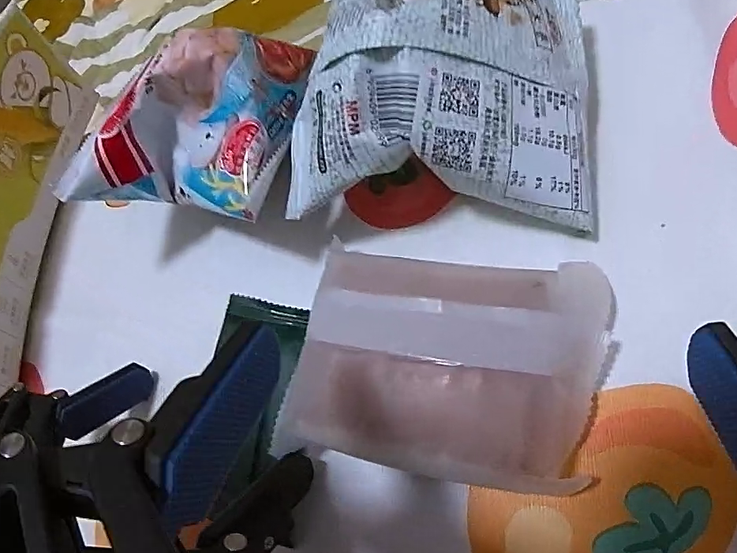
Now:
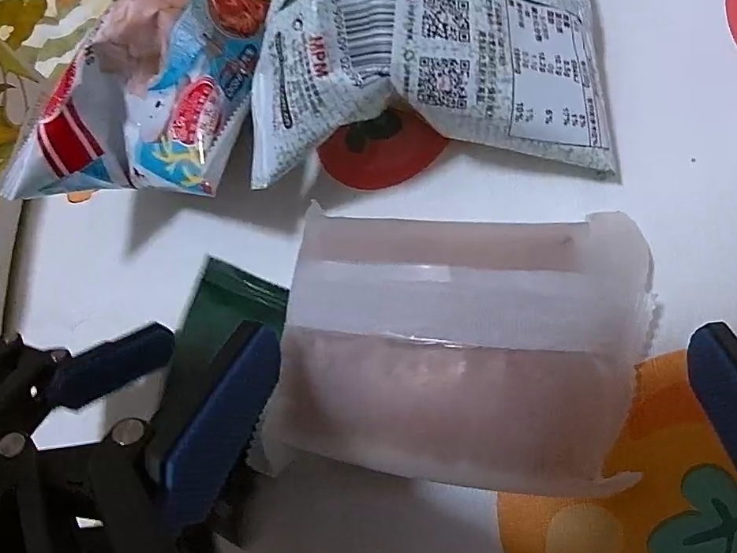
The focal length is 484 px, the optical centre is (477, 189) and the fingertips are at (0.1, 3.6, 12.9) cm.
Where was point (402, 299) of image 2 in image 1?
[401, 323]
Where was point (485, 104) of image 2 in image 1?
[486, 169]
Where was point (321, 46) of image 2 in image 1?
[355, 109]
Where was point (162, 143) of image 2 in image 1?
[210, 171]
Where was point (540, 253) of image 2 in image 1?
[517, 293]
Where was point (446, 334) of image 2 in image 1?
[436, 353]
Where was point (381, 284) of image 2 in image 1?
[386, 311]
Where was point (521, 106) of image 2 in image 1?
[515, 173]
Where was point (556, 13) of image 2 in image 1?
[554, 93]
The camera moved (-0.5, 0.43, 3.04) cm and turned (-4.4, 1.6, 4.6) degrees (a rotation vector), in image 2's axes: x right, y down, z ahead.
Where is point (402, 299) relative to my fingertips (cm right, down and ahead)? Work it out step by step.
Same point in image 1: (401, 323)
Lens distortion: too large to triangulate
Depth by eye ≈ 11.8 cm
Right of the camera = (x - centre x) * depth / focal length = (402 - 477) * 11.8 / 484 = -1.8 cm
Down from the camera = (y - centre y) * depth / focal length = (299 - 189) * 11.8 / 484 = 2.7 cm
Offset = (right, down, depth) - fingertips = (-1.8, 2.7, 11.8) - (0.1, 3.6, 12.9) = (-1.9, -0.9, -1.1) cm
Between the fingers? maybe
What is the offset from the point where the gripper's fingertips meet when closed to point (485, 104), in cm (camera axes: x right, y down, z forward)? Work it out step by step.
Same point in image 1: (486, 169)
Lens distortion: small
Without the rotation = (486, 169) rotated by (4.4, -1.6, -4.6) degrees = (469, 131)
Disparity in y = 131 - 104 = 27 px
Pixels from centre = 131 - 189 = -58 px
Depth = (focal length * move down - pixels from centre * move ahead) / disparity = (484 * 0.43 - (-58) * 3.04) / 27 = (208.12 - (-176.32)) / 27 = 384.44 / 27 = 14.2 cm
Right of the camera = (x - centre x) * depth / focal length = (485 - 477) * 14.2 / 484 = 0.2 cm
Down from the camera = (y - centre y) * depth / focal length = (104 - 189) * 14.2 / 484 = -2.5 cm
Offset = (right, down, depth) - fingertips = (0.2, -2.5, 14.2) - (0.1, 3.6, 12.9) = (0.1, -6.1, 1.3) cm
Between the fingers? no
